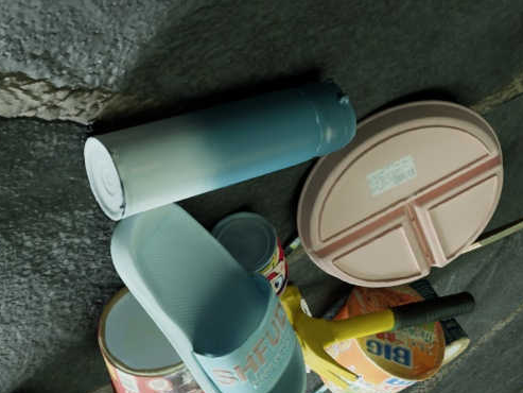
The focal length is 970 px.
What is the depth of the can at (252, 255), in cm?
94.6
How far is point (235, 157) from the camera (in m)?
0.734
